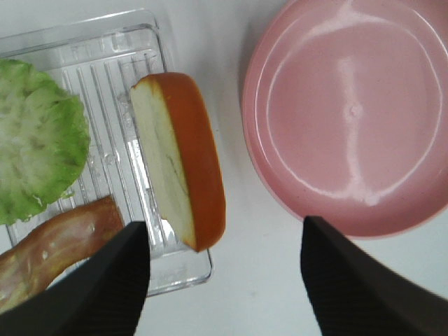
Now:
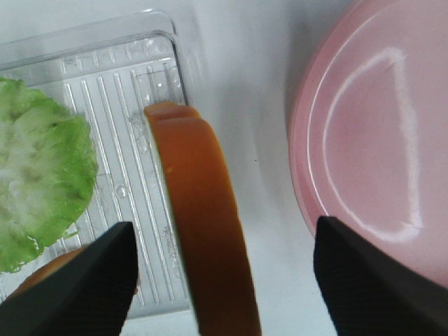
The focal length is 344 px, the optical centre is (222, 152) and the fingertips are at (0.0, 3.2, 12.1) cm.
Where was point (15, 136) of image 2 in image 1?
[26, 110]
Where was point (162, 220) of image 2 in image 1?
[144, 181]
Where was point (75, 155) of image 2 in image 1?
[72, 128]
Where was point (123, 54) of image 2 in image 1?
[112, 46]
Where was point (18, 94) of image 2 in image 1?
[29, 75]
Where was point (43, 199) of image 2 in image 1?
[46, 164]
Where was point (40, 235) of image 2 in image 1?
[43, 194]
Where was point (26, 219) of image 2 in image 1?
[32, 180]
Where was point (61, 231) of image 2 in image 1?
[60, 191]
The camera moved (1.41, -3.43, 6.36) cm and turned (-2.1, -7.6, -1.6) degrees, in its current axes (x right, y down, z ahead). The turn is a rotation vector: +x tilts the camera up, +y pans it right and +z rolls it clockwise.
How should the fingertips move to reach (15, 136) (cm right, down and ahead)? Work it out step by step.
In image 1: (26, 110)
Lens distortion: small
With the camera's turn undone = (26, 110) rotated by (2.1, 7.6, 1.6) degrees = (83, 96)
Shift in x = 83 - 15 = 68 px
Pixels from centre = 83 - 222 = -139 px
Depth = (focal length · move right - pixels from centre · move ahead) / shift = (344 · 1.41 - (-139) · 6.36) / 68 = (485.04 - (-884.04)) / 68 = 1369.08 / 68 = 20.1 cm
Right of the camera = (x - centre x) · depth / focal length = (15 - 222) · 20.1 / 344 = -12.1 cm
Down from the camera = (y - centre y) · depth / focal length = (136 - 152) · 20.1 / 344 = -0.9 cm
Offset = (right, down, depth) - fingertips = (-12.1, -0.9, 20.1) - (0.0, 3.2, 12.1) = (-12.1, -4.1, 8.0) cm
If I closed now, would that point be between the fingertips? no
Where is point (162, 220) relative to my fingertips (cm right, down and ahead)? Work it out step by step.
In image 1: (144, 181)
Lens distortion: small
With the camera's turn undone = (144, 181) rotated by (2.1, 7.6, 1.6) degrees = (190, 166)
Shift in y = 166 - 220 = -54 px
Pixels from centre = 166 - 152 = 14 px
Depth = (focal length · move down - pixels from centre · move ahead) / shift = (344 · (-3.43) - 14 · 6.36) / (-54) = (-1179.92 - 89.04) / (-54) = -1268.96 / (-54) = 23.5 cm
Right of the camera = (x - centre x) · depth / focal length = (162 - 222) · 23.5 / 344 = -4.1 cm
Down from the camera = (y - centre y) · depth / focal length = (220 - 152) · 23.5 / 344 = 4.6 cm
Offset = (right, down, depth) - fingertips = (-4.1, 4.6, 23.5) - (0.0, 3.2, 12.1) = (-4.1, 1.4, 11.4) cm
If I closed now, would that point be between the fingertips? no
